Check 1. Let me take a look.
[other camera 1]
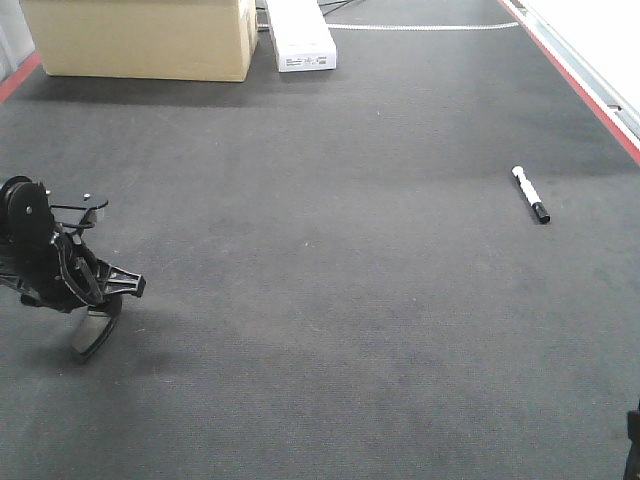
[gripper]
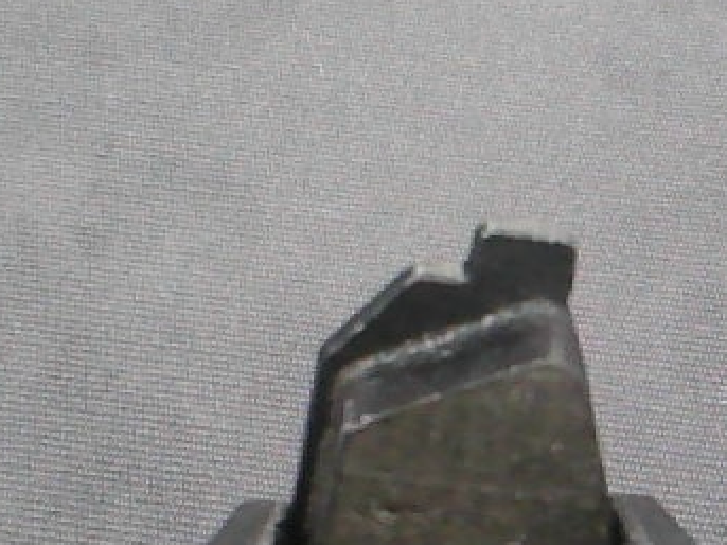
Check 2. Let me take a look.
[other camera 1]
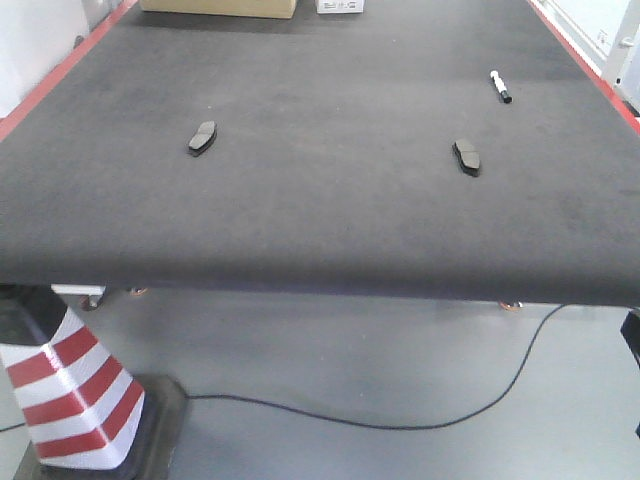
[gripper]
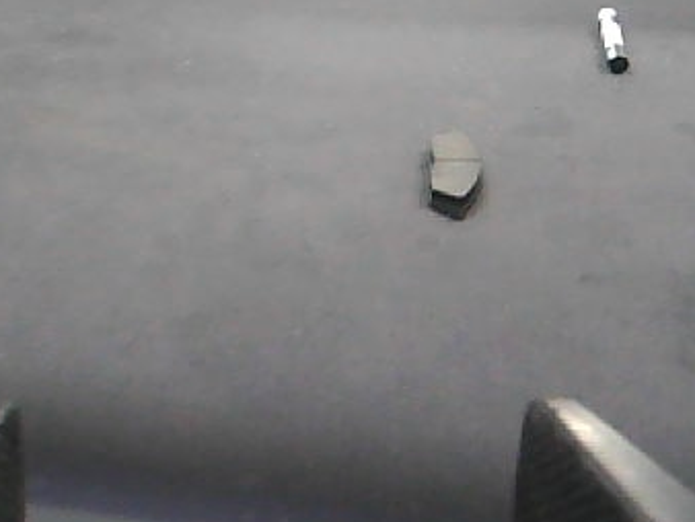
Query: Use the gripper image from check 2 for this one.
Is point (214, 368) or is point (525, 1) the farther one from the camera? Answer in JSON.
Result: {"value": "point (525, 1)"}
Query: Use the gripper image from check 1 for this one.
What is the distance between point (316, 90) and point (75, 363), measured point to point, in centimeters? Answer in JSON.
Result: {"value_cm": 13}
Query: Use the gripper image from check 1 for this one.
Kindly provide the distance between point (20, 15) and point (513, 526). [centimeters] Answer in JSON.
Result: {"value_cm": 35}
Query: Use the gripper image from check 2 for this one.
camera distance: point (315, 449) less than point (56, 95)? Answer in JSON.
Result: {"value": true}
